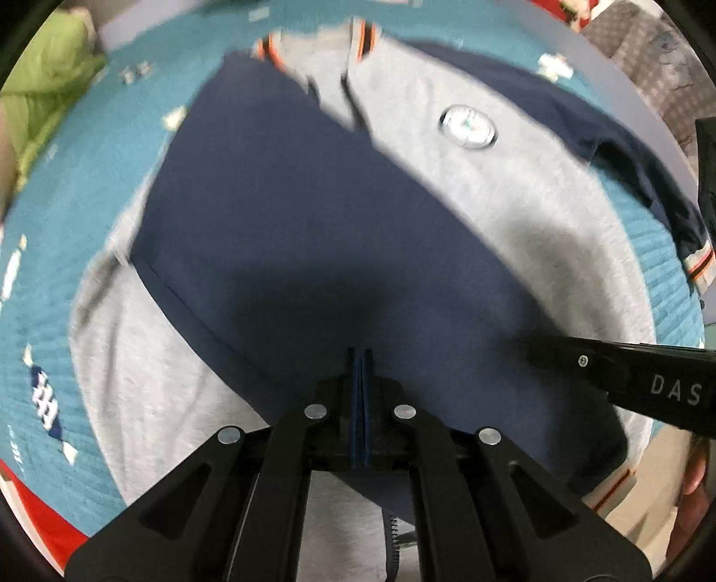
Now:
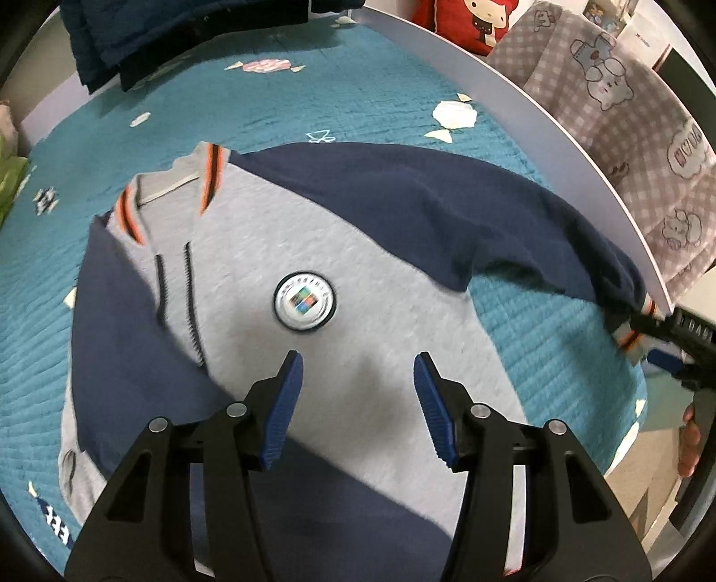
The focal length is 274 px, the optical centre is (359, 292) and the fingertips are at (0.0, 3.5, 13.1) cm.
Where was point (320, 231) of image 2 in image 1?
[474, 90]
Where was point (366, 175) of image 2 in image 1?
[502, 74]
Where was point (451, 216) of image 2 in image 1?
[574, 114]
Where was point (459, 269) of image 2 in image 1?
[586, 143]
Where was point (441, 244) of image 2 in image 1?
[568, 128]
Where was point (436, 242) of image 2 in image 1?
[564, 125]
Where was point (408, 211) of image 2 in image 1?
[542, 102]
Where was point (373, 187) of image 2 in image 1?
[510, 81]
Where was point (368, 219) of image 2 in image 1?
[511, 96]
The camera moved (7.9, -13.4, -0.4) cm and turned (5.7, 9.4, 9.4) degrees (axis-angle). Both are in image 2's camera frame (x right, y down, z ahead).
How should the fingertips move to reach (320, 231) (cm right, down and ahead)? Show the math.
Match in image 1: (474, 90)
Lens distortion: too large to triangulate
Depth by eye ≈ 23.0 cm
Right of the camera = (x − centre x) × depth / focal length = (320 − 359) × 23.0 / 274 = -3.3 cm
Down from the camera = (y − centre y) × depth / focal length = (231 − 292) × 23.0 / 274 = -5.1 cm
Offset = (right, down, depth) − fingertips = (-3.3, -5.1, 23.0) − (0.0, 3.5, 13.1) = (-3.3, -8.6, 9.9) cm
Is that point where the fingertips would close? no
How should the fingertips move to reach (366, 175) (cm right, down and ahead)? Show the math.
Match in image 1: (502, 74)
Lens distortion: too large to triangulate
Depth by eye ≈ 25.4 cm
Right of the camera ≈ 0.6 cm
Down from the camera ≈ -11.5 cm
Offset = (right, down, depth) − fingertips = (0.6, -11.5, 25.4) − (0.0, 3.5, 13.1) = (0.6, -15.0, 12.3) cm
Is that point where the fingertips would close? no
